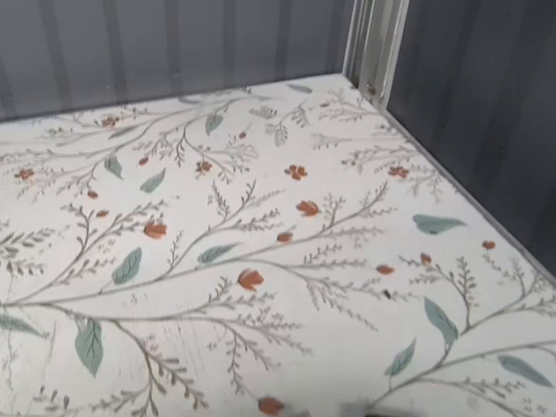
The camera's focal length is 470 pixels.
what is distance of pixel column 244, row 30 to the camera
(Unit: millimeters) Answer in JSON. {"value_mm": 467}
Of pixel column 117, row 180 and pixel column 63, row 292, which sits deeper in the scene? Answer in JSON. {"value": "pixel column 117, row 180"}
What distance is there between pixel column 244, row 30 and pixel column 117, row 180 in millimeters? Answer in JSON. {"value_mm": 209}
